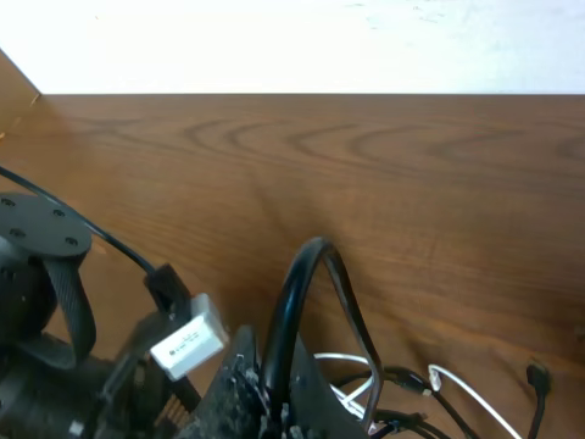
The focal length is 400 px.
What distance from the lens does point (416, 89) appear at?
0.56m

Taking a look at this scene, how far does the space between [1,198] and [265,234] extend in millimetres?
336

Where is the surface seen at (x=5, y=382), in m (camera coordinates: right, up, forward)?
(-0.150, -0.086, 0.194)

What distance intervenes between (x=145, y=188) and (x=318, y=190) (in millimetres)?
282

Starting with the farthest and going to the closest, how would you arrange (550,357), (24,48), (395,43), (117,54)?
(24,48)
(117,54)
(395,43)
(550,357)

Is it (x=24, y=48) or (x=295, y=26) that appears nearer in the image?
(x=295, y=26)

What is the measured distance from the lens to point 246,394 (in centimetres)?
7.1

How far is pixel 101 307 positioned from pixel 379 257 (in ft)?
1.19

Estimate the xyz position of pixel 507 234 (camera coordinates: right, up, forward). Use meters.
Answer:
(0.223, -0.016, 0.431)

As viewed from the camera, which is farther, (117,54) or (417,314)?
(117,54)

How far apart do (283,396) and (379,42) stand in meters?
0.53

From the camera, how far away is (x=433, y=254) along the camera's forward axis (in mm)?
439

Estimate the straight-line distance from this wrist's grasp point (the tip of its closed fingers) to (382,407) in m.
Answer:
0.32

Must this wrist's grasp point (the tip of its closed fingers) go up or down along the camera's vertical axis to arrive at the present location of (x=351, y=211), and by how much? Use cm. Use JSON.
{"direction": "up", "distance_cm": 4.4}

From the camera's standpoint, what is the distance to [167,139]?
667 millimetres

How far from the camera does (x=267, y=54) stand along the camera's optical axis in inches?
23.18

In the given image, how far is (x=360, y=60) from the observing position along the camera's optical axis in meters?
0.55

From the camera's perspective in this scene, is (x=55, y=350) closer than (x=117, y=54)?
Yes

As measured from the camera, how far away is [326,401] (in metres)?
0.06

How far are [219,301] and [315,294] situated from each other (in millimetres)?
115

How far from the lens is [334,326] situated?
0.42 metres

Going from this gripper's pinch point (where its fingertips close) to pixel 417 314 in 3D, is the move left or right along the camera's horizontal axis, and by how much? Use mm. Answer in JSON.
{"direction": "right", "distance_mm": 133}

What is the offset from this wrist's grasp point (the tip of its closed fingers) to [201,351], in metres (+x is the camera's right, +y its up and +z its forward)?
(-0.044, -0.042, 0.130)

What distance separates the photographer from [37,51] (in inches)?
29.74

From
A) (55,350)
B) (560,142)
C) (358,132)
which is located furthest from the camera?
(358,132)

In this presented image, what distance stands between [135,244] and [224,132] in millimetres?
228

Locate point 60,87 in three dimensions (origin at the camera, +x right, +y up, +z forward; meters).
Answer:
(-0.520, 0.297, 0.839)
